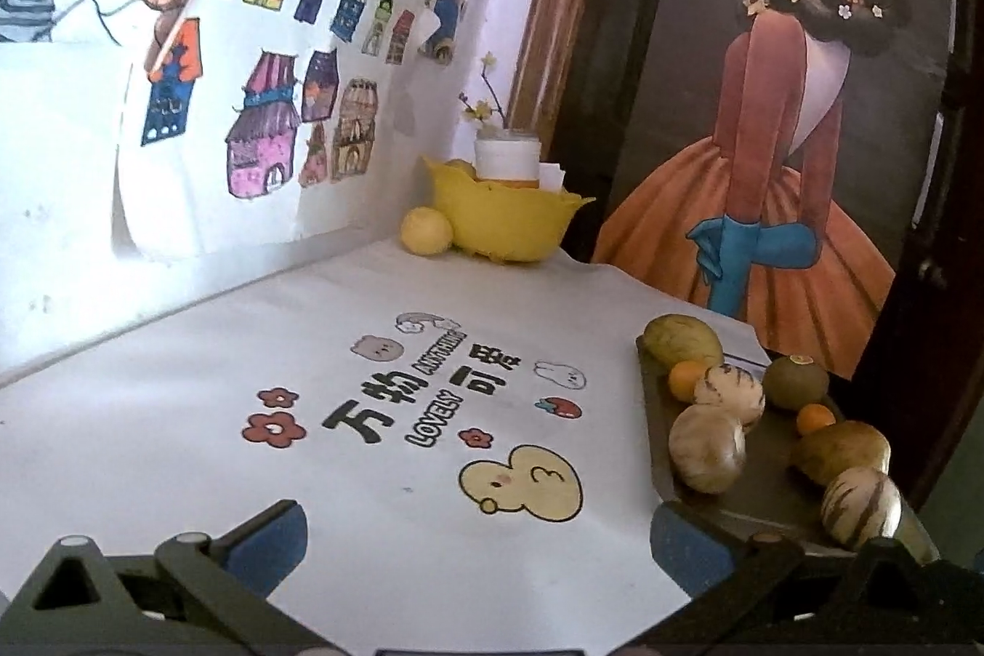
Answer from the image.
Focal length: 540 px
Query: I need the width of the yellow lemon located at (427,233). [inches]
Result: 2.3 inches or so.
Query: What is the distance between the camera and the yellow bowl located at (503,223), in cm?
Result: Close to 60.5 centimeters.
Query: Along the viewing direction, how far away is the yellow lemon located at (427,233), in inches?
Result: 23.1 inches.
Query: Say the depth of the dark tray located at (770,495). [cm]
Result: It's roughly 29.5 centimeters from the lens.
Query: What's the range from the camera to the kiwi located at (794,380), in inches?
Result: It's about 16.0 inches away.
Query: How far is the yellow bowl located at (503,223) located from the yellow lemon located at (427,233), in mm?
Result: Around 89 millimeters.
